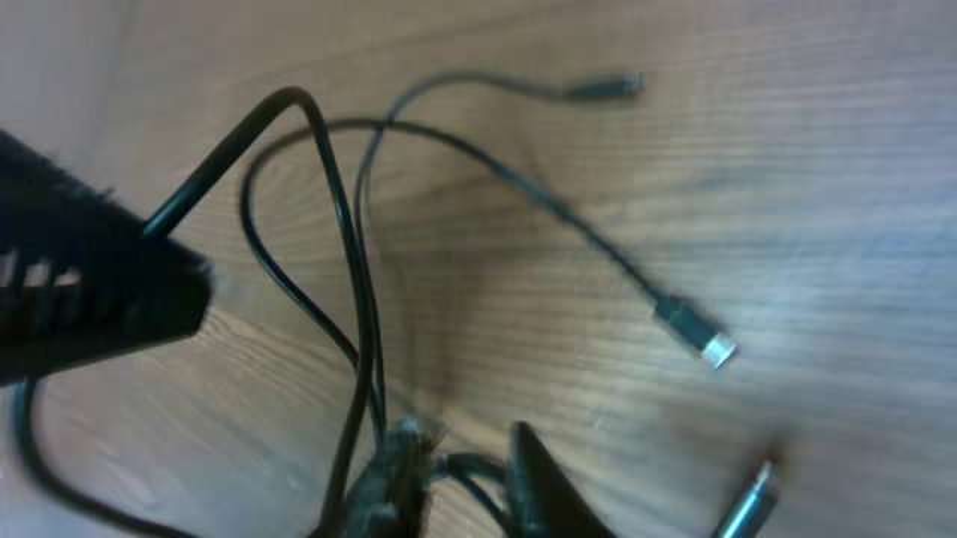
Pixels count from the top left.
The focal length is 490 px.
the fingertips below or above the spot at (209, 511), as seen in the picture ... above
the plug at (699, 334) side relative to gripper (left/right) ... right
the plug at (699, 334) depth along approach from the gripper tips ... 8 cm
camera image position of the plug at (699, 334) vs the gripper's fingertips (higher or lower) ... higher
